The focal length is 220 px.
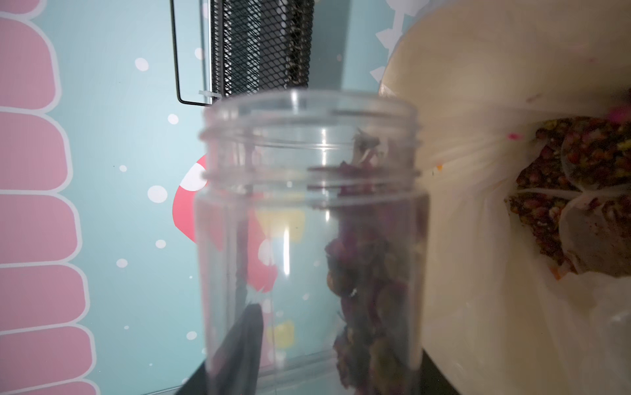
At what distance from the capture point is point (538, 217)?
0.276 m

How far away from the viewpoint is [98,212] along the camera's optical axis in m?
0.345

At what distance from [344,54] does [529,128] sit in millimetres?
298

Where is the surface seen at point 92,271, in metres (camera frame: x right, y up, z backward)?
(-0.371, -0.122, -0.359)

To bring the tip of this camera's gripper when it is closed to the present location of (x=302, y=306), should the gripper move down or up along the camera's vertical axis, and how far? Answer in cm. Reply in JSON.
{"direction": "up", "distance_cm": 1.6}

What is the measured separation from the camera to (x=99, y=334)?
0.379m

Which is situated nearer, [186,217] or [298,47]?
[298,47]

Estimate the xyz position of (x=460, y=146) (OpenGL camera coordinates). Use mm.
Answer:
(160, 47, -249)

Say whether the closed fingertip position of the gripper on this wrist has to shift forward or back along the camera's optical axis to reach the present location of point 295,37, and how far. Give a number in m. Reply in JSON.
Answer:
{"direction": "forward", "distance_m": 0.114}

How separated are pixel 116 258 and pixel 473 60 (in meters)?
0.541

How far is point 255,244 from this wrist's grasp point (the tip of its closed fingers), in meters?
0.040

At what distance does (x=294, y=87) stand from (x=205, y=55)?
0.718 feet

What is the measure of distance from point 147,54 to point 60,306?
39.9 cm

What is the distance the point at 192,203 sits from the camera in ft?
1.259

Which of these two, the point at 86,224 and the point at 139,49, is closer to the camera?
the point at 139,49

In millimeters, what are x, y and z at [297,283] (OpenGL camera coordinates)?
(-7, -30, -77)

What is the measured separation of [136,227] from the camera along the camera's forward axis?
36.5 centimetres

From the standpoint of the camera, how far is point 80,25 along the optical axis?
291mm

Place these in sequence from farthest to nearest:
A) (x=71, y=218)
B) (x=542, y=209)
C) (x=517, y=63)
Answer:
(x=71, y=218), (x=542, y=209), (x=517, y=63)

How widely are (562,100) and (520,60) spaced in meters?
0.073

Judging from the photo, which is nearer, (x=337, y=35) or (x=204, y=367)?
(x=204, y=367)

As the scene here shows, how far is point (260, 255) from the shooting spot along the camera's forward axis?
3.61 inches

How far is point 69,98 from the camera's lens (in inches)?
11.98

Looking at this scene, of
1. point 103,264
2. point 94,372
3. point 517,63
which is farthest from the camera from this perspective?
point 94,372

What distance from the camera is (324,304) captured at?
6.9cm

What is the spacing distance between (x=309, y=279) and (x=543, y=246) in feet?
1.114

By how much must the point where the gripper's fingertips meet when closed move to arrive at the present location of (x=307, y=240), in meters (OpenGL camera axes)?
(-0.005, 0.031, 0.000)
